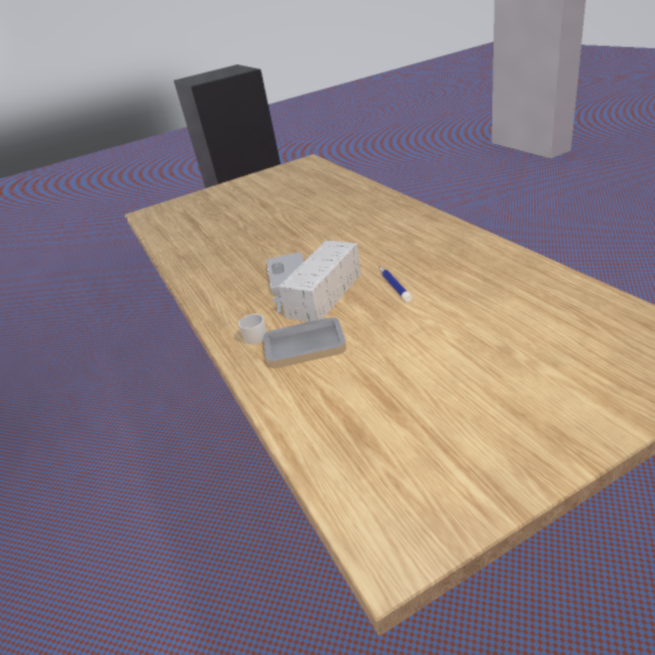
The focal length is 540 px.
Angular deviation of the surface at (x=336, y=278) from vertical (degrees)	0
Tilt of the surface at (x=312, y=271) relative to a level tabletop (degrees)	0
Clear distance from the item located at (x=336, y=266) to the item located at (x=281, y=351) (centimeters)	0.8
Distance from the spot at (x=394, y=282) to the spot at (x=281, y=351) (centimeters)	23.5
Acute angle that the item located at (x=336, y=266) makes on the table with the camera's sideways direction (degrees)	62
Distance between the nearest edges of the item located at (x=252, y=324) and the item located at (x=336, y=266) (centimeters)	4.5
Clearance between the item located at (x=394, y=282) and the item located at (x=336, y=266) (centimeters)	3.4
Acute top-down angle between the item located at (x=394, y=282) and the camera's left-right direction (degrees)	72
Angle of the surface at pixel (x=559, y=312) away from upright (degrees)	90
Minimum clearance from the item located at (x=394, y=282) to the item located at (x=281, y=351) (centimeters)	11.6
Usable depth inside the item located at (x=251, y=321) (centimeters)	3.0
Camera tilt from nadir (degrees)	56
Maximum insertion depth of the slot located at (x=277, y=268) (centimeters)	1.0
